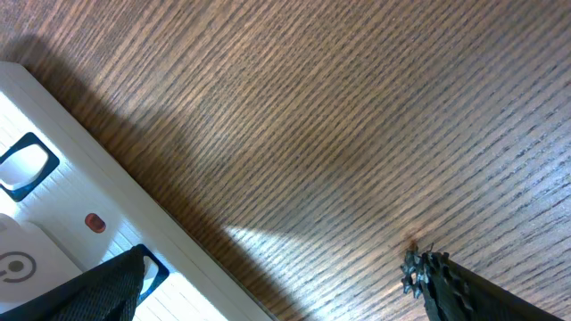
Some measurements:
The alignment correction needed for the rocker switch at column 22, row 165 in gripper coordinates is 3.5 inches left and 1.1 inches up.
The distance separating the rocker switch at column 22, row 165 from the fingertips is 3.7 inches.
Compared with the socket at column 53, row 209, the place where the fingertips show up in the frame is lower.
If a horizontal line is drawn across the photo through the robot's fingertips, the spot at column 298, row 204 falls above it.
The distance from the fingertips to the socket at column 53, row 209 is 3.2 inches.
